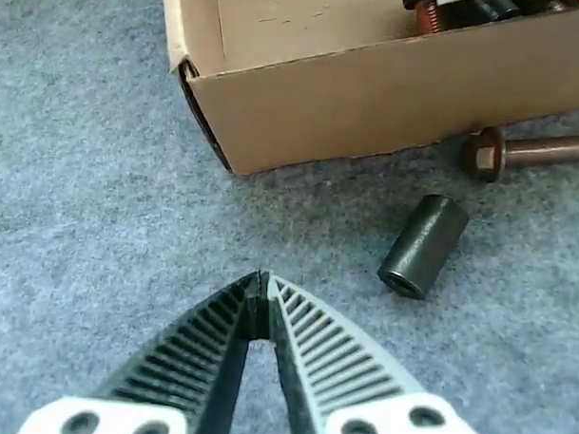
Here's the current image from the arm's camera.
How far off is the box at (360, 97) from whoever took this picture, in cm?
Approx. 13.3 centimeters.
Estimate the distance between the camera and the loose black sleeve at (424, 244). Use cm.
Approx. 14.2 centimeters.
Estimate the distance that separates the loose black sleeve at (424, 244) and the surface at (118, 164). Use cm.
Approx. 12.2 centimeters.
